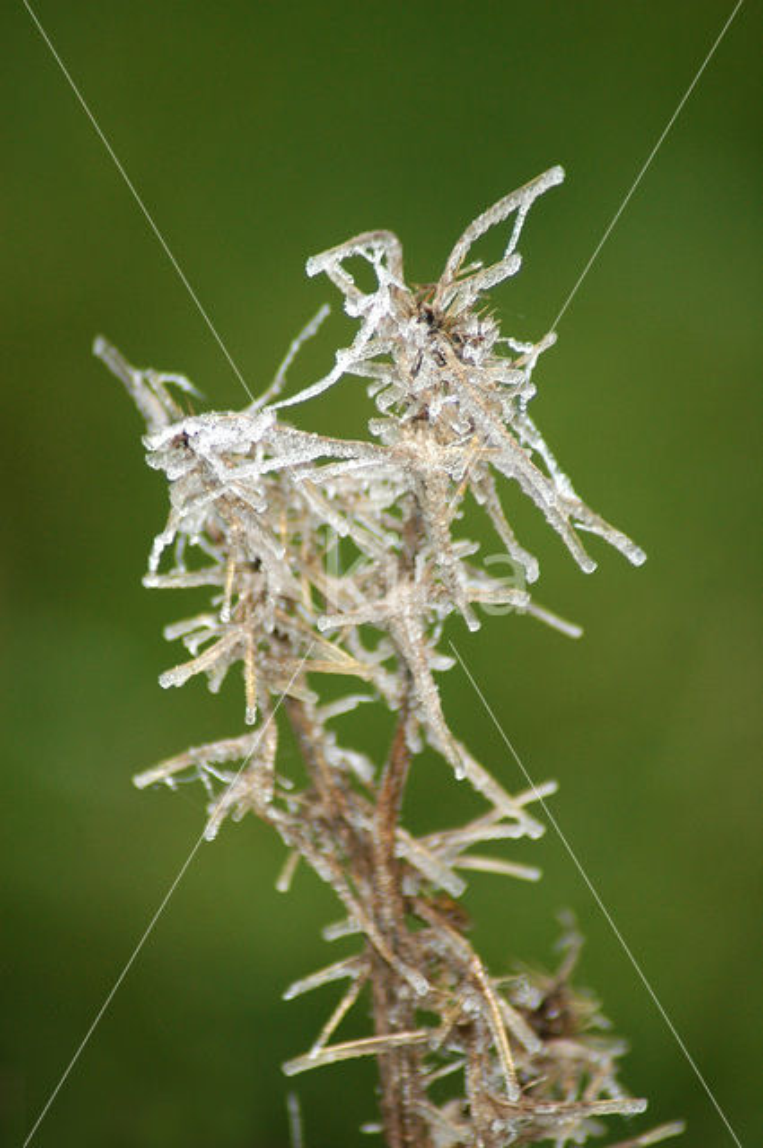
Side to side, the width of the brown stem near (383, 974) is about 0.3 centimetres.
